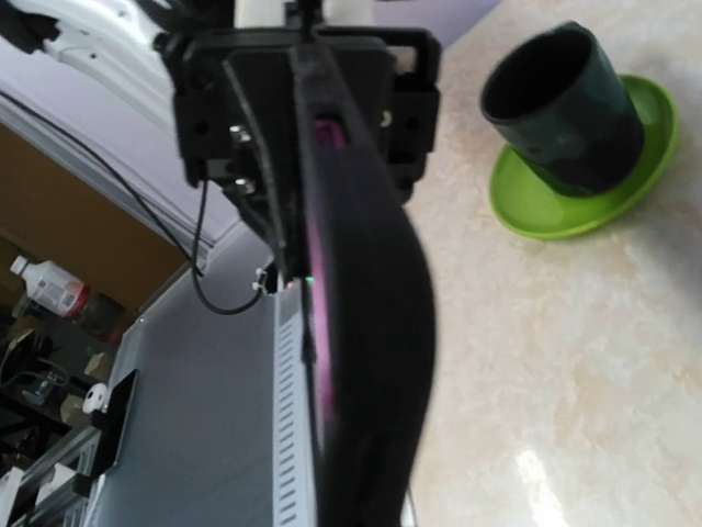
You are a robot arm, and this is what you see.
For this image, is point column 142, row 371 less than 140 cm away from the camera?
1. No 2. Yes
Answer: 2
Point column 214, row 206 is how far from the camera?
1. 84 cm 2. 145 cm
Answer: 1
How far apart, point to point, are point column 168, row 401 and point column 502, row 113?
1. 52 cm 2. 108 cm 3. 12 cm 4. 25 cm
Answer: 1
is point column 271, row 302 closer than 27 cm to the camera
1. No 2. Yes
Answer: 1
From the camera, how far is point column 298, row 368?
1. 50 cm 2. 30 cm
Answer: 1
